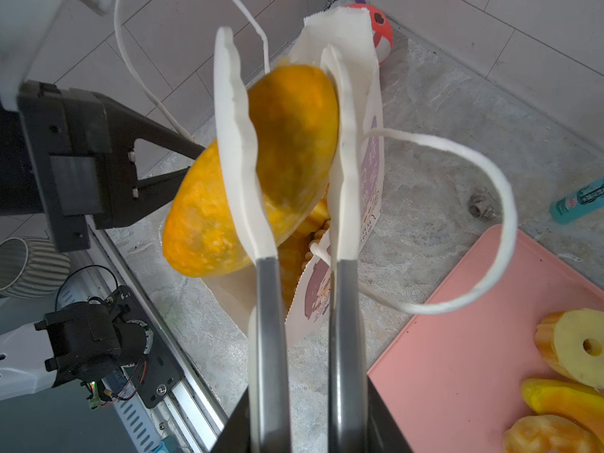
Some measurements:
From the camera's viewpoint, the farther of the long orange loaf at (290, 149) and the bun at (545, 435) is the bun.
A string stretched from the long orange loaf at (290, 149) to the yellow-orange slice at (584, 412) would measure 45.4 cm.
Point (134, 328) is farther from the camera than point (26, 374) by 14.6 cm.
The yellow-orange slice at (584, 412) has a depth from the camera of 28.0 cm.
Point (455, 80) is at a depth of 49.6 cm.
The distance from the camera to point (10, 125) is 12.4 cm.
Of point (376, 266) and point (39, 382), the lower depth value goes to point (39, 382).
